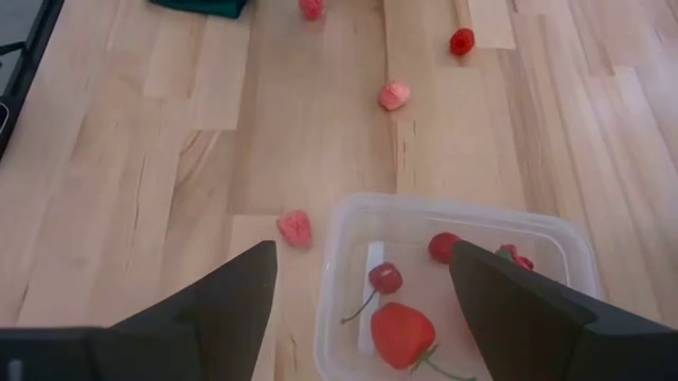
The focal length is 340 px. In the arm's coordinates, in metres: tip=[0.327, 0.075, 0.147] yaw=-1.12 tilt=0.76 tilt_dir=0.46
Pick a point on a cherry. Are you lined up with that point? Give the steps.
Cherry: pixel (384, 277)
Where the gripper would land if lowered vertically: (353, 301)
Offset right in the picture ≈ 0.022 m
Offset up in the picture ≈ 0.016 m
Picture right, in the arm's axes = (cos(yaw), sin(yaw)) = (cos(-1.12), sin(-1.12)) = (0.436, -0.900)
Picture up, in the arm's axes = (-sin(yaw), cos(yaw)) = (0.900, 0.436)
Move = offset right × picture right + offset up × picture up = 0.022 × (0.436, -0.900) + 0.016 × (0.900, 0.436) = (0.024, -0.013) m
Target = tip + move = (0.327, 0.075) + (0.024, -0.013) = (0.351, 0.062) m
Distance to move = √(0.024² + (-0.013)²) = 0.027 m
Lined up (within 0.02 m)? 0.027 ≥ 0.02, so no
